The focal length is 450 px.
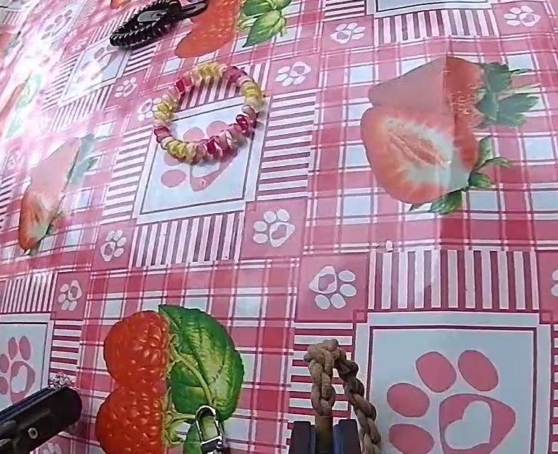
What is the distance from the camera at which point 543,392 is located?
0.130 m

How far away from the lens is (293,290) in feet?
0.609

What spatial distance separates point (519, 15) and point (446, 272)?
0.157m

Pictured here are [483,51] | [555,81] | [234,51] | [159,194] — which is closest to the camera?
[555,81]

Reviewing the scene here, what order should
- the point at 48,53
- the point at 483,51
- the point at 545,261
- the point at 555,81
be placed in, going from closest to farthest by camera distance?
the point at 545,261 → the point at 555,81 → the point at 483,51 → the point at 48,53

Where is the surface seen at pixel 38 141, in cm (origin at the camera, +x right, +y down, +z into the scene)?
(-19.9, -8.0, 32.9)

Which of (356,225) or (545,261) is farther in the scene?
(356,225)

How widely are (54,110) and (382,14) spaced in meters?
0.265

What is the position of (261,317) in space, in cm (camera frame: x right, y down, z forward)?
(-0.7, 3.8, 18.6)

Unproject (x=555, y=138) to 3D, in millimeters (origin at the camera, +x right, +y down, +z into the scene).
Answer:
(118, -45, 166)

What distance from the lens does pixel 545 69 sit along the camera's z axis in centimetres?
18.1

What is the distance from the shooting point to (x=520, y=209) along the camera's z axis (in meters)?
0.162

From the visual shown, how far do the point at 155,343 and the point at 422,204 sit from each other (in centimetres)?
13.7

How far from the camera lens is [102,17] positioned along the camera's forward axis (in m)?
0.382

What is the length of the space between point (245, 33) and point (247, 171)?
111 millimetres

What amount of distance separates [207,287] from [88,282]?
3.33 inches

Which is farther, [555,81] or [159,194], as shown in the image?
[159,194]

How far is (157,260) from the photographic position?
0.222 meters

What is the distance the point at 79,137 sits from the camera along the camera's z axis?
0.982ft

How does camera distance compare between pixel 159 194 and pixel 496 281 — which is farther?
pixel 159 194

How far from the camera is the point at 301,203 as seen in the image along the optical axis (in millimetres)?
201

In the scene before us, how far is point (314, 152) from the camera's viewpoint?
21.0 cm

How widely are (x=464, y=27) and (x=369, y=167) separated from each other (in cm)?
10.3
